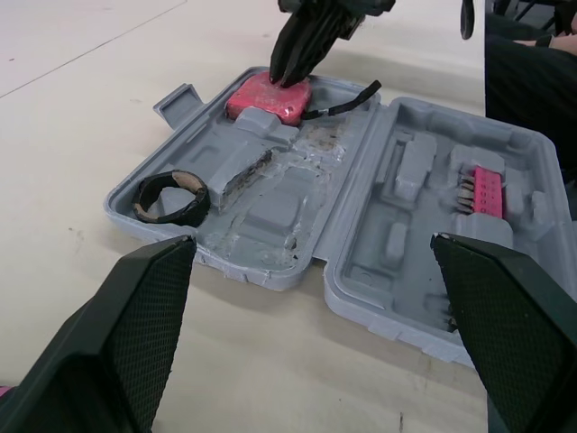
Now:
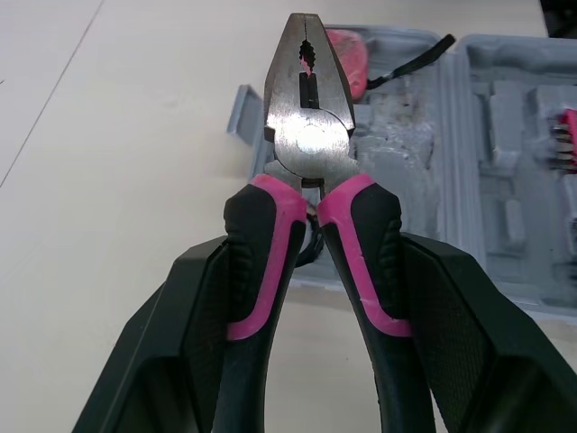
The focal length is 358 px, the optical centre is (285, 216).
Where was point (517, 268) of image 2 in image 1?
[387, 284]
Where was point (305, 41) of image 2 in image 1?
moved
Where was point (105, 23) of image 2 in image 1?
[117, 43]
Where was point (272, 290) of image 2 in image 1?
moved
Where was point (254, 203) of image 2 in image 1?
moved
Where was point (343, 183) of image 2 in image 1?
moved
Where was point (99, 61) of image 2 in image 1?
[95, 65]
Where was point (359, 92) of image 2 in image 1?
[292, 117]
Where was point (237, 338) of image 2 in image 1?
moved
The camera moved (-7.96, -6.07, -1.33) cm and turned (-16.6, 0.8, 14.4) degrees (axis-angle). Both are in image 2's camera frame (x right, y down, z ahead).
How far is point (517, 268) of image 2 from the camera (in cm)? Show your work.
Same point in image 1: (387, 284)
Lens distortion: small
With the camera's turn undone = (387, 284) rotated by (16.6, -0.8, -14.4) degrees = (382, 154)
Disparity in x = 382 − 517 = -135 px
Pixels from centre = 382 − 285 = 97 px
Depth = (focal length × move right − pixels from centre × move ahead) / disparity = (358 × (-7.96) − 97 × (-1.33)) / (-135) = (-2849.68 − (-129.01)) / (-135) = -2720.67 / (-135) = 20.2 cm
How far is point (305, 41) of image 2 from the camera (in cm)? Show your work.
Same point in image 1: it moved, so can't triangulate
Depth by eye ≈ 11.3 cm
